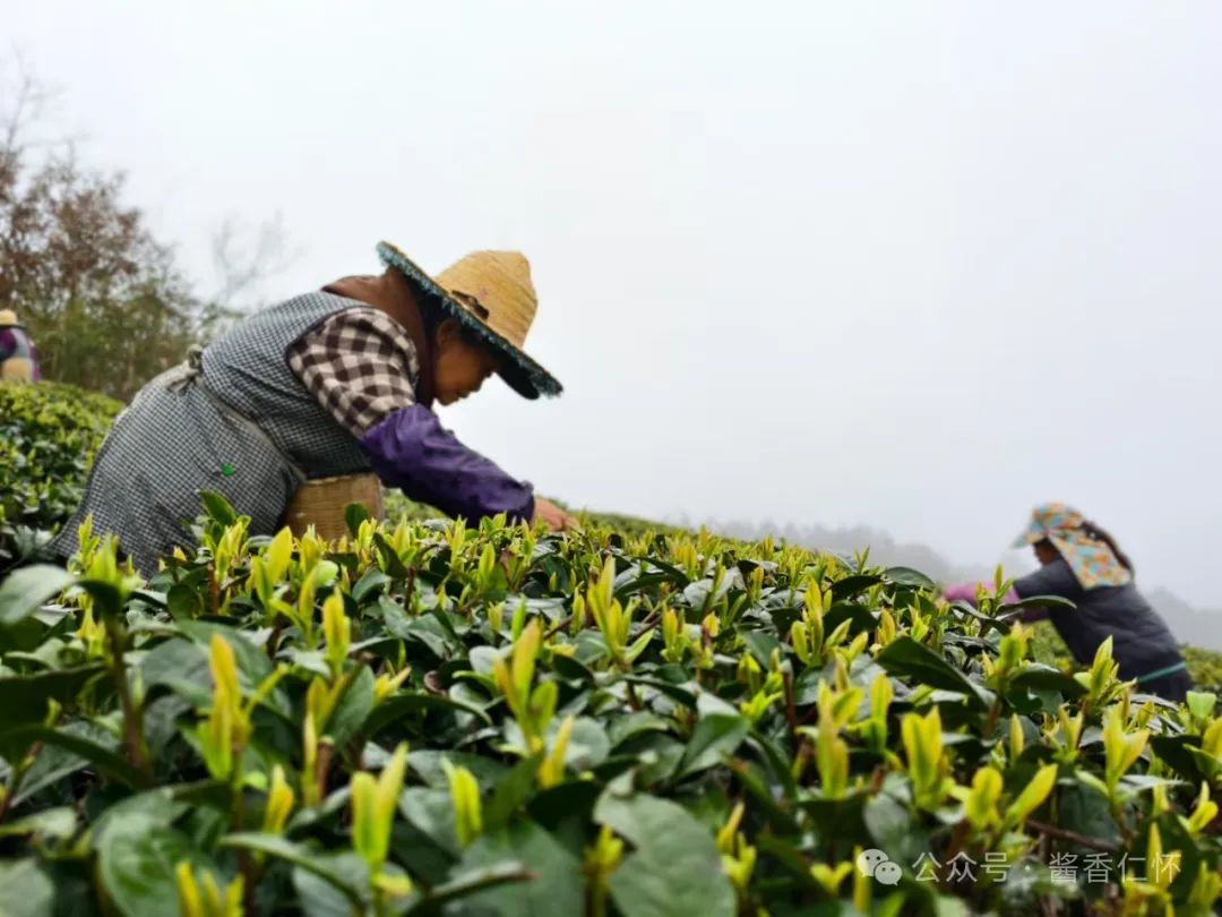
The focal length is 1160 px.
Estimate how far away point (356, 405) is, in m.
1.78
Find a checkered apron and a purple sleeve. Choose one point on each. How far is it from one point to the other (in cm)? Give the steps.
Checkered apron: at (215, 439), depth ≈ 187.1 cm
Purple sleeve: at (441, 469), depth ≈ 173.5 cm
Difference across the image ≈ 38.6 cm
Depth difference = 187.1 - 173.5 = 13.6 cm
Total distance = sqrt(difference across the image^2 + depth difference^2) = sqrt(38.6^2 + 13.6^2) = 40.9 cm
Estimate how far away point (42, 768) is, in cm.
86.2
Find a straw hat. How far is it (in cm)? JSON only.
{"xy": [488, 308], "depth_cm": 204.9}
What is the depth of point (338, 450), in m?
1.93
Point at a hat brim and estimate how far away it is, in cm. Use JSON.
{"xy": [502, 348], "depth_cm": 204.9}
